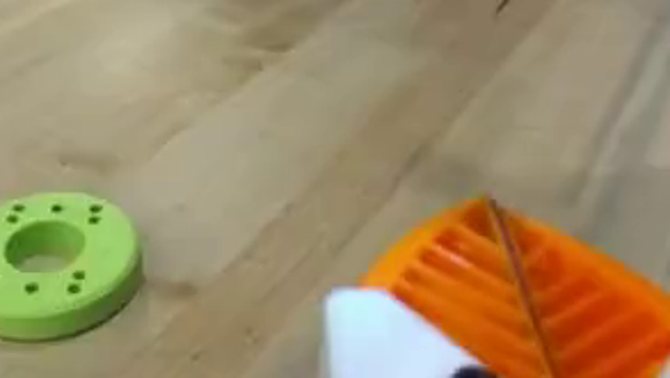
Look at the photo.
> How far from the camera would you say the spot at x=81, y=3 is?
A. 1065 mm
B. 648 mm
B
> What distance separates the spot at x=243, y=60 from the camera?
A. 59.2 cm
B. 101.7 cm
A
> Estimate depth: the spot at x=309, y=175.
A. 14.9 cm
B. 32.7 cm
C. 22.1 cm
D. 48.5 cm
D
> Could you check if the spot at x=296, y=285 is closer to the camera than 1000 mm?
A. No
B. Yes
B
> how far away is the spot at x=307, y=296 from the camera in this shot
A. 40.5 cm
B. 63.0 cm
A
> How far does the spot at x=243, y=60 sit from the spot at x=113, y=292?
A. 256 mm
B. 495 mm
A
